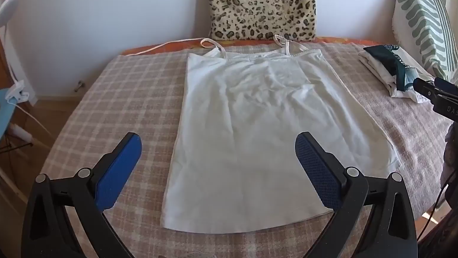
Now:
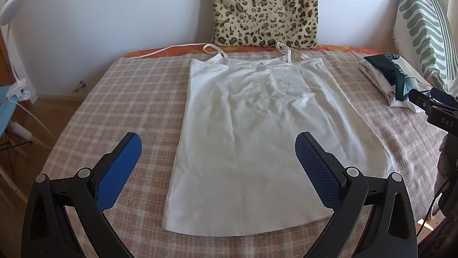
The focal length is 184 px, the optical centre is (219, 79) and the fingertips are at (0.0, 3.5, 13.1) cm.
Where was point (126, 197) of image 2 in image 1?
[124, 194]
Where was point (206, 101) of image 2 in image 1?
[204, 94]
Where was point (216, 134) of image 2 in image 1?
[214, 128]
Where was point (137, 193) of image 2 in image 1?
[135, 190]
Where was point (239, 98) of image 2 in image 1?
[237, 91]
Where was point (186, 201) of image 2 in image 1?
[185, 197]
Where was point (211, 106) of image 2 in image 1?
[209, 100]
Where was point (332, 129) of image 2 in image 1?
[333, 120]
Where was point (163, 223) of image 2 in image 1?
[161, 221]
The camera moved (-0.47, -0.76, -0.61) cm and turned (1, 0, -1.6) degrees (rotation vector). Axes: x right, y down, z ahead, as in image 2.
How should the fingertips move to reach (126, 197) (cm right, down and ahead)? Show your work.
Same point in image 1: (124, 194)
Lens distortion: too large to triangulate
Depth ≈ 20.0 cm
Right of the camera ≈ -13.5 cm
Down from the camera ≈ 17.0 cm
From the fingertips = (right, down, depth) − fingertips = (-13.5, 17.0, 20.0) − (0.0, 3.5, 13.1) = (-13.5, 13.5, 6.9) cm
If I closed now, would that point be between the fingertips? no
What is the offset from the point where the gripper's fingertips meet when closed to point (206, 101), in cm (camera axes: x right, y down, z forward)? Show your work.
Same point in image 1: (204, 94)
Lens distortion: small
Corrected for the turn = (204, 94) rotated by (-1, 0, 1.6) degrees = (204, 97)
Shift in y = 97 − 101 = -4 px, too small to triangulate
Depth ≈ 36.3 cm
Right of the camera ≈ -2.4 cm
Down from the camera ≈ 4.2 cm
From the fingertips = (right, down, depth) − fingertips = (-2.4, 4.2, 36.3) − (0.0, 3.5, 13.1) = (-2.4, 0.7, 23.2) cm
If I closed now, would that point be between the fingertips? no
